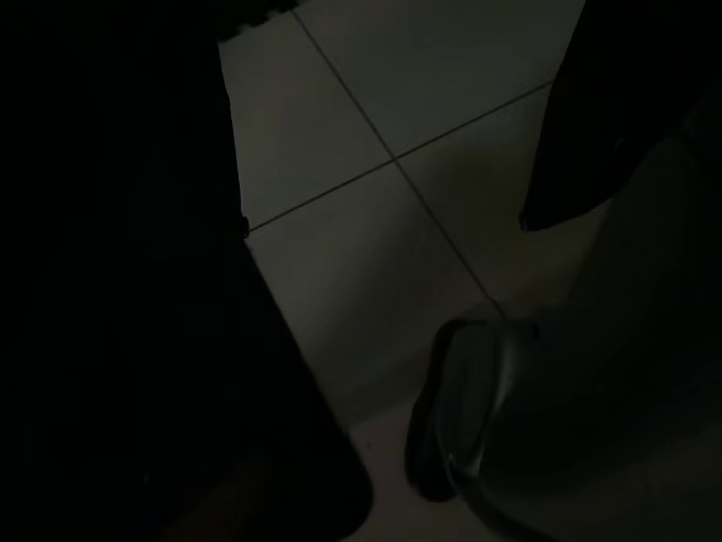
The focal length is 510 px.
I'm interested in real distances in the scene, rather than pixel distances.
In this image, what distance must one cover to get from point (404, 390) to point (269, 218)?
0.897 ft

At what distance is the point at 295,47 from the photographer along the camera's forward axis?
74.1 cm

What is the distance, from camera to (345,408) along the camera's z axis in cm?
57.1

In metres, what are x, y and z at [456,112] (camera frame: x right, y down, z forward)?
(0.128, -0.214, 0.689)

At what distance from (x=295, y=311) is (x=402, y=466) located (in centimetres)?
21.8

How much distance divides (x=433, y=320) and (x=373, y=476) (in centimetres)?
19.0

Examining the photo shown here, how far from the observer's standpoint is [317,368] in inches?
23.17

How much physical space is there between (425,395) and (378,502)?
0.126 metres

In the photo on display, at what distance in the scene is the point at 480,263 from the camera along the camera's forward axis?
2.033ft

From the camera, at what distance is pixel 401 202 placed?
0.651 meters

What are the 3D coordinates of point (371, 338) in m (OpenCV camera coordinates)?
(0.012, 0.080, 0.597)

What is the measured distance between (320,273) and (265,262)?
71mm

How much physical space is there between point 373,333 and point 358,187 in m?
0.194

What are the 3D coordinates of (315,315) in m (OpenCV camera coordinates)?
(-0.056, 0.054, 0.609)

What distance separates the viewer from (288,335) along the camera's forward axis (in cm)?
60.2

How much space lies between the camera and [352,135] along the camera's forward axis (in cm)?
68.6

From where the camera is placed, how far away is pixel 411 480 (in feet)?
1.769

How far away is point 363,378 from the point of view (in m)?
0.582
